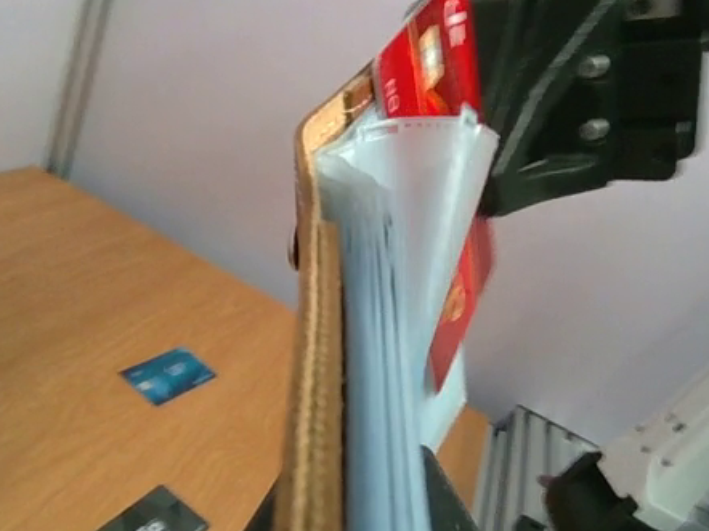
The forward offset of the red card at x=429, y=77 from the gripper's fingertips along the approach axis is 62 mm.
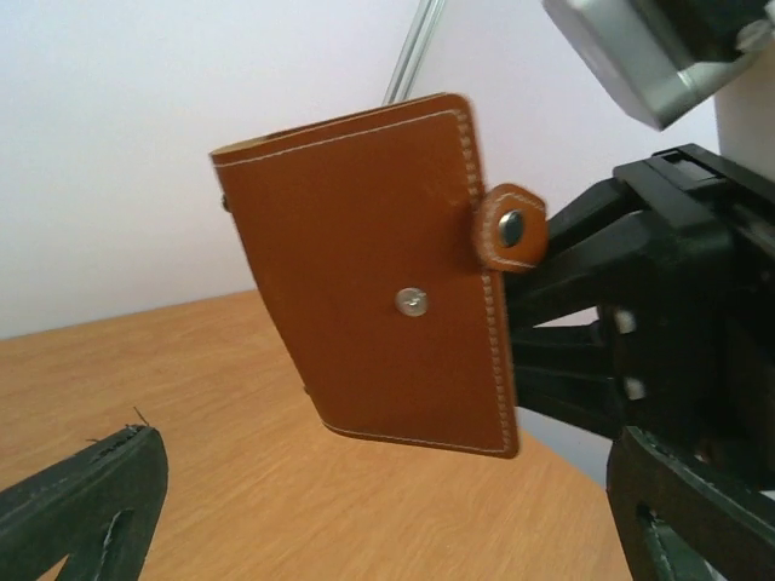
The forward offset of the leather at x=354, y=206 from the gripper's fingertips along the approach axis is 46 mm.
